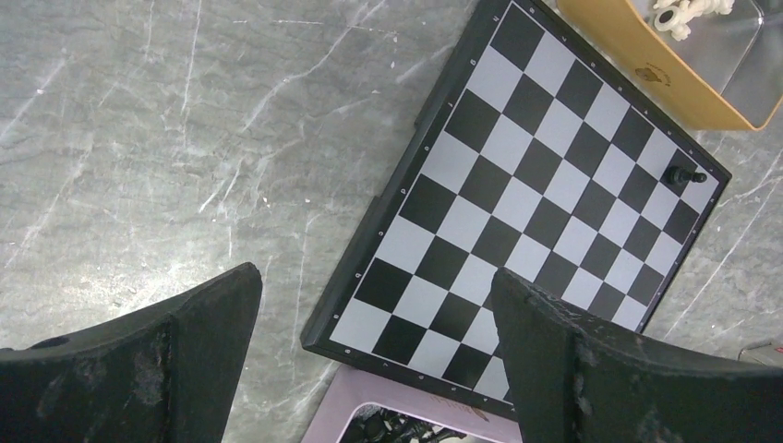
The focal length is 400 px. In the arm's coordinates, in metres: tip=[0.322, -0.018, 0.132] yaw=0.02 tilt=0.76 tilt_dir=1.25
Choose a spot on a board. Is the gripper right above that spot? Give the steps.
Board: pixel (528, 189)
Spot straight below the gripper: (324, 217)
Error right in the image ≈ 0.146 m
Error up in the image ≈ 0.018 m
Image right, in the arm's axes = (cos(yaw), sin(yaw)) = (cos(0.02), sin(0.02)) = (1.000, 0.020)
Image up, in the arm's axes = (-sin(yaw), cos(yaw)) = (-0.020, 1.000)
Move = error right × image right + error up × image up = 0.146 × (1.000, 0.020) + 0.018 × (-0.020, 1.000) = (0.146, 0.021) m
New position = tip + move = (0.322, -0.018) + (0.146, 0.021) = (0.468, 0.003) m
Distance to move = √(0.146² + 0.021²) = 0.148 m
Lined up (within 0.02 m)? 0.148 ≥ 0.02, so no
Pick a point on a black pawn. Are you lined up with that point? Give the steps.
Black pawn: pixel (678, 175)
Spot straight below the gripper: (324, 217)
Error right in the image ≈ 0.289 m
Error up in the image ≈ 0.027 m
Image right, in the arm's axes = (cos(yaw), sin(yaw)) = (cos(0.02), sin(0.02)) = (1.000, 0.020)
Image up, in the arm's axes = (-sin(yaw), cos(yaw)) = (-0.020, 1.000)
Move = error right × image right + error up × image up = 0.289 × (1.000, 0.020) + 0.027 × (-0.020, 1.000) = (0.288, 0.033) m
New position = tip + move = (0.322, -0.018) + (0.288, 0.033) = (0.610, 0.015) m
Distance to move = √(0.288² + 0.033²) = 0.290 m
Lined up (within 0.02 m)? 0.290 ≥ 0.02, so no
